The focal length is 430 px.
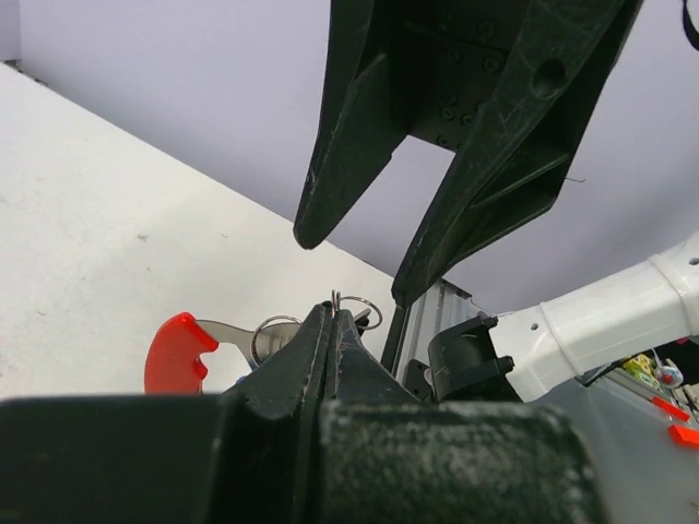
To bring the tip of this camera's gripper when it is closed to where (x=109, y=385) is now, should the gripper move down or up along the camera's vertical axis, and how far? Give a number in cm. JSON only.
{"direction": "down", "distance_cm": 8.3}

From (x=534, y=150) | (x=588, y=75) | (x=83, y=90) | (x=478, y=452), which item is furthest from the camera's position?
(x=83, y=90)

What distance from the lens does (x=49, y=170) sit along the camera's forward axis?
51.4cm

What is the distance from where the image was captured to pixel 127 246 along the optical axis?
48.0cm

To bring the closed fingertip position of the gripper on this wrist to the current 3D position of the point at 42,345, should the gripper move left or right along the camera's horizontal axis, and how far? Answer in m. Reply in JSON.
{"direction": "left", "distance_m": 0.254}

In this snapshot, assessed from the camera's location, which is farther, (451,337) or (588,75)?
(451,337)

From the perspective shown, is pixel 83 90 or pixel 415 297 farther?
pixel 83 90

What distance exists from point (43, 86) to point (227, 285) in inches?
17.79

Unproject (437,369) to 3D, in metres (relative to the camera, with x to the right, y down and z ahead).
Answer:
(0.082, 0.093, 0.388)

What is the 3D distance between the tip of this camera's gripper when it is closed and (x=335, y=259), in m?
0.48

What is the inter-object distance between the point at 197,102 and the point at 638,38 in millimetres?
576

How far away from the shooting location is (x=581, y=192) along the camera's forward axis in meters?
0.57

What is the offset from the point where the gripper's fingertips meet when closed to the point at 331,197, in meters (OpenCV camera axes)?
(-0.001, -0.043, 0.010)

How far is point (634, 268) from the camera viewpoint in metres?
0.34

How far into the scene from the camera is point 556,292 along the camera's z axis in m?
0.65

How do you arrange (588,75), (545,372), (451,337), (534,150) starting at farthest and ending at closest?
(451,337)
(545,372)
(534,150)
(588,75)

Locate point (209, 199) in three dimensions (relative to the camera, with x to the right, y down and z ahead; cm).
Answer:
(-19.5, -9.6, 60.7)

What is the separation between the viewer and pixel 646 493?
545 millimetres

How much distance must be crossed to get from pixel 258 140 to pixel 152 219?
0.21 m

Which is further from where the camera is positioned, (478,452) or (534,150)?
(534,150)

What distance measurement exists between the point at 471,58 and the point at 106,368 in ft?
1.22

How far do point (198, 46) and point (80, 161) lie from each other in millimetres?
227

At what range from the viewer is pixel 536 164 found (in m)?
0.15

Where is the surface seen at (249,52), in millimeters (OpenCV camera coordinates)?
(-135, -296, 590)

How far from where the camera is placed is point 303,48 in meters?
0.57

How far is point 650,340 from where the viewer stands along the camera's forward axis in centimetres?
32.1

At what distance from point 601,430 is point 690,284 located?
384 millimetres
